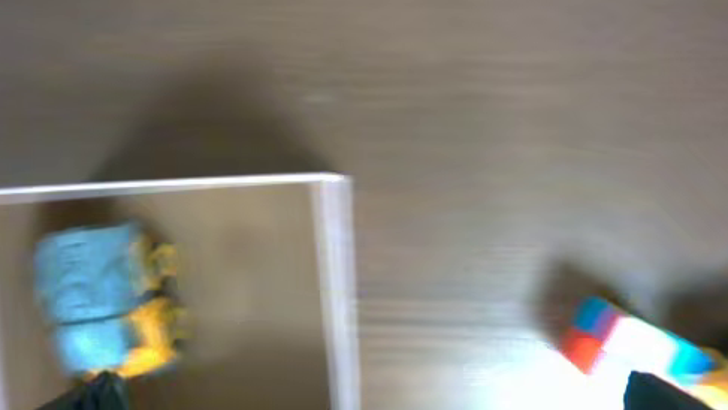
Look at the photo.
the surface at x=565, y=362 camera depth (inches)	13.7
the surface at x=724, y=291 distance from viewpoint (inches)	13.6
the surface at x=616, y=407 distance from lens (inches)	13.7
